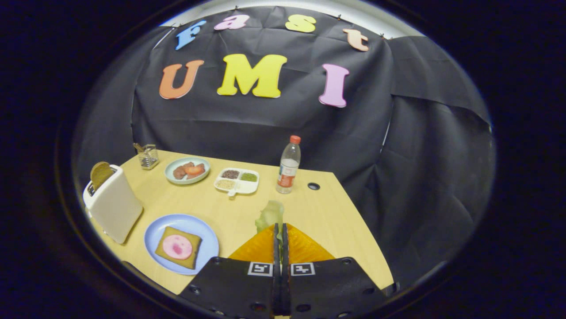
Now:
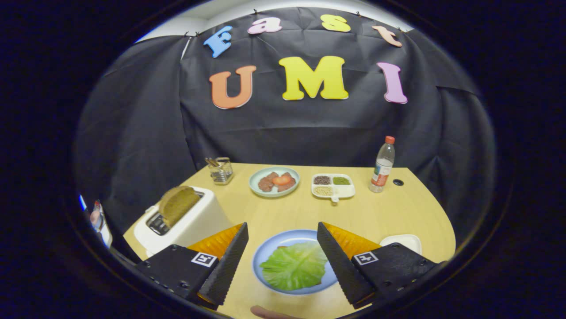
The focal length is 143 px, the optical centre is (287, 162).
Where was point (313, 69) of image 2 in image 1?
[252, 66]
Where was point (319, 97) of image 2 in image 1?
[251, 94]
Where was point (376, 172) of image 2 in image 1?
[280, 171]
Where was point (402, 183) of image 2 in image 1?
[318, 188]
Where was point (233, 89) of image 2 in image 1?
[178, 81]
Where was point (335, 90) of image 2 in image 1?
[268, 88]
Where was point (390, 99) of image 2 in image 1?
[325, 101]
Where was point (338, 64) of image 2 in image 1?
[279, 62]
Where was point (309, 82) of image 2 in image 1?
[244, 78]
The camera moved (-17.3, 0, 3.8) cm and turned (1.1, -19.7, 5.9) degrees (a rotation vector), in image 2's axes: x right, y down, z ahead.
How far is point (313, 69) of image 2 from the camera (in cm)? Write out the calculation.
In image 1: (252, 66)
Lens distortion: too large to triangulate
Depth ~ 59.8 cm
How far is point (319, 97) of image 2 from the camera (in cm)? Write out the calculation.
In image 1: (251, 94)
Lens distortion: too large to triangulate
Depth ~ 66.4 cm
